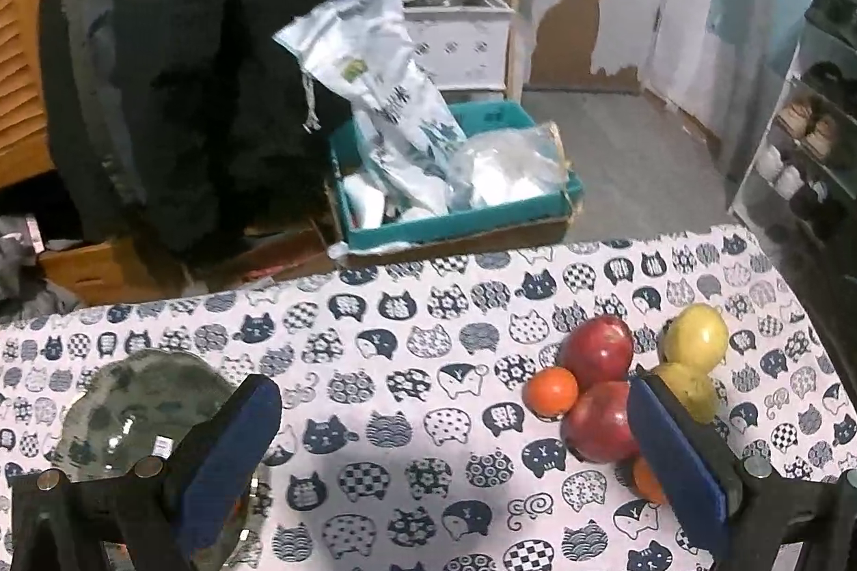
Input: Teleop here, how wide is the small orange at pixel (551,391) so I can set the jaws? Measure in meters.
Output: 0.048 meters
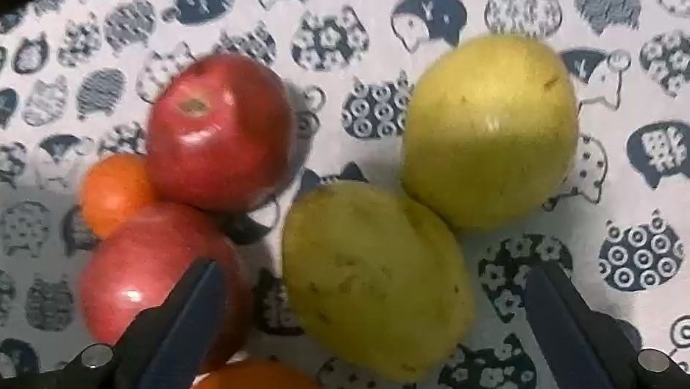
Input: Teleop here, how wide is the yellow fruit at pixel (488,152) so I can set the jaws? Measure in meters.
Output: 0.063 meters
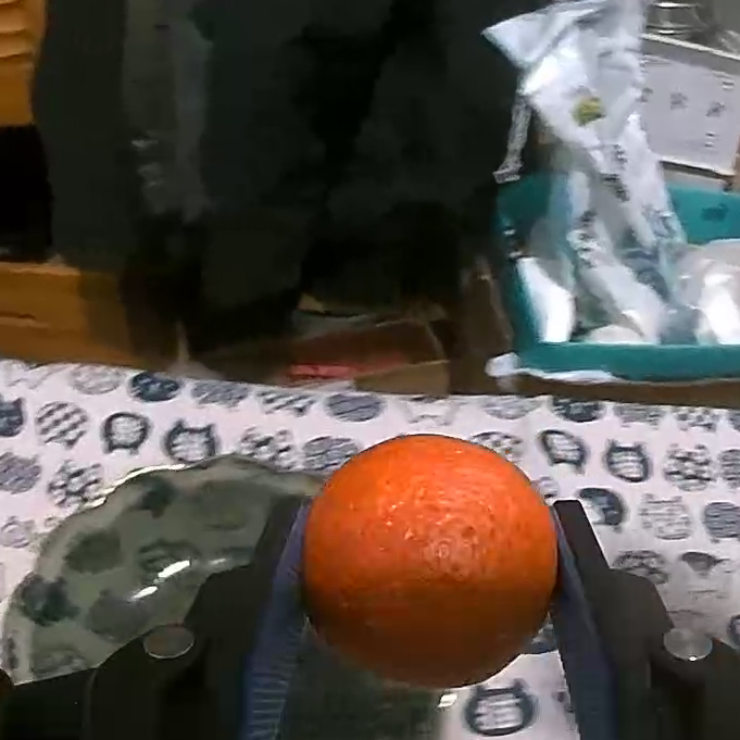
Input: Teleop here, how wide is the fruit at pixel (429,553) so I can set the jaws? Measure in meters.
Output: 0.039 meters
